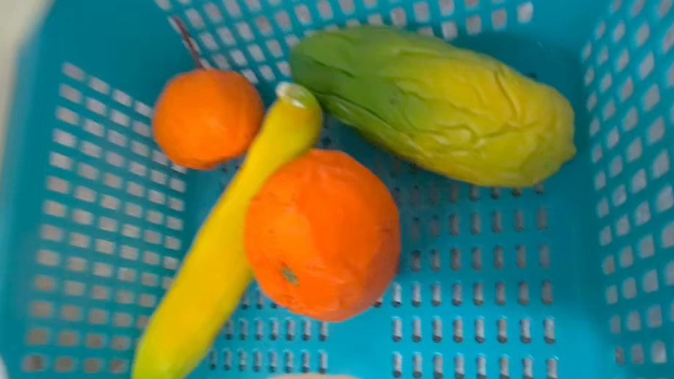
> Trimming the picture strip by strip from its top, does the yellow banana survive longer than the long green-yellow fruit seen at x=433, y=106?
yes
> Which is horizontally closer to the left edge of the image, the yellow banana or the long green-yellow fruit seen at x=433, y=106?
the yellow banana
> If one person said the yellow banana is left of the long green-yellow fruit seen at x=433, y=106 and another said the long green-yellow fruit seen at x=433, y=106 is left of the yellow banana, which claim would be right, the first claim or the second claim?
the first claim
